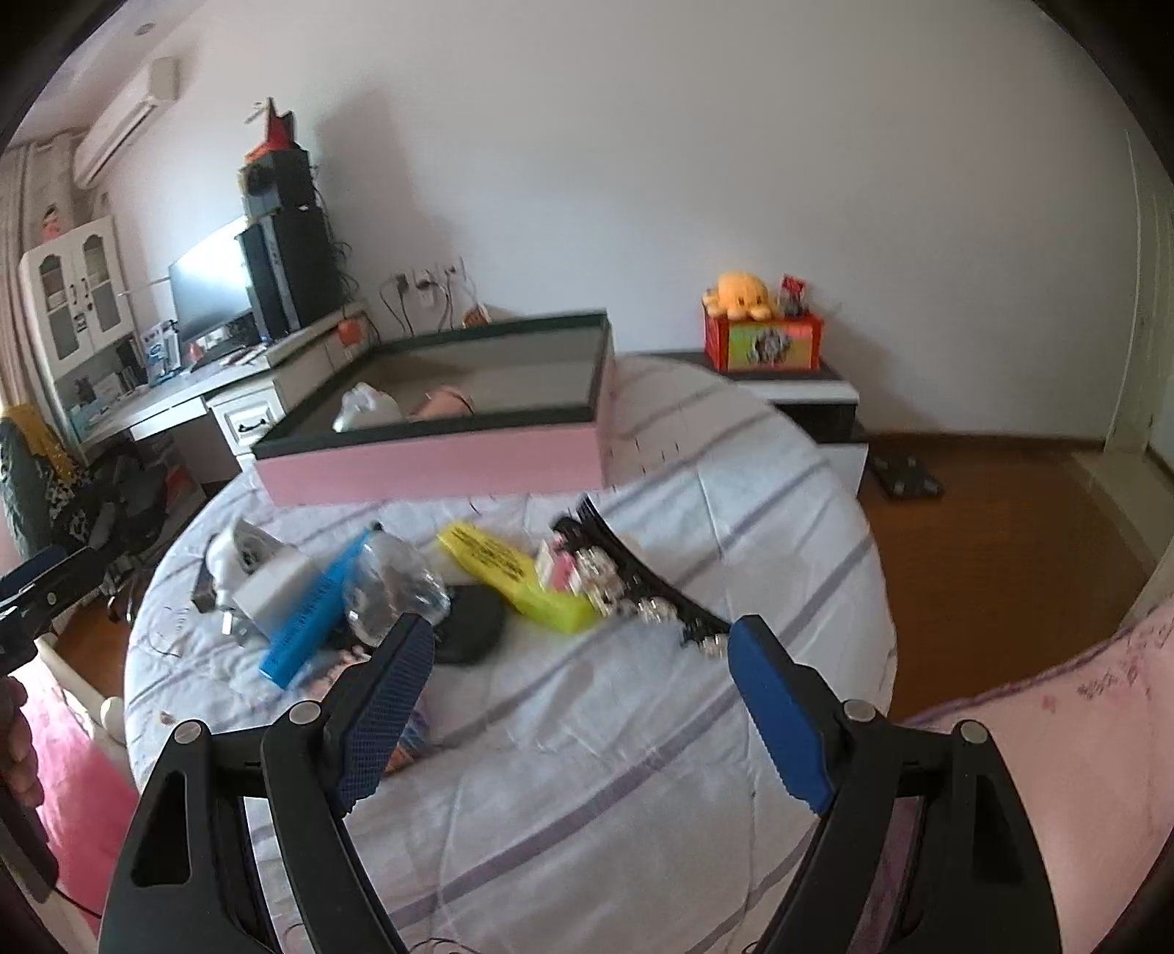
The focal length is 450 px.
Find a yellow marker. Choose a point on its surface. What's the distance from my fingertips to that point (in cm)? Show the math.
Where the fingertips would meet: at (581, 627), depth ≈ 12.9 cm
Yellow marker: at (483, 555), depth ≈ 23.2 cm
Ahead = object depth - fingertip depth = 23.2 - 12.9 = 10.3 cm
Right of the fingertips ≈ -5.0 cm
Down from the fingertips ≈ -0.9 cm
Total distance = √(ahead² + right² + down²) = √(10.3² + (-5.0)² + (-0.9)²) = 11.5 cm
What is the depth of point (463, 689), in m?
0.177
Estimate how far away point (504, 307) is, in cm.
130.6
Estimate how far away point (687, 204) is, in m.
1.076
